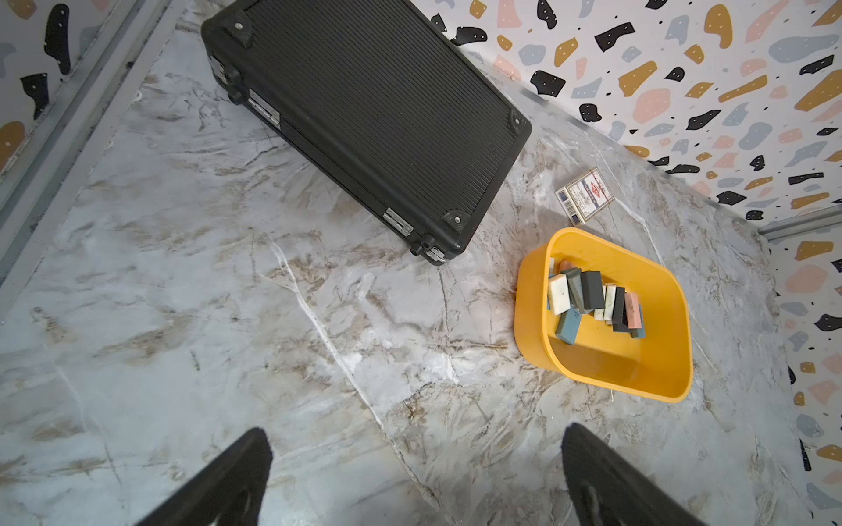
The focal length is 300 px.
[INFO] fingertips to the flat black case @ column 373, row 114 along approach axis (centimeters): 26.2
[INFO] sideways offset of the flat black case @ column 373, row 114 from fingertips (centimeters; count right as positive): -4.2
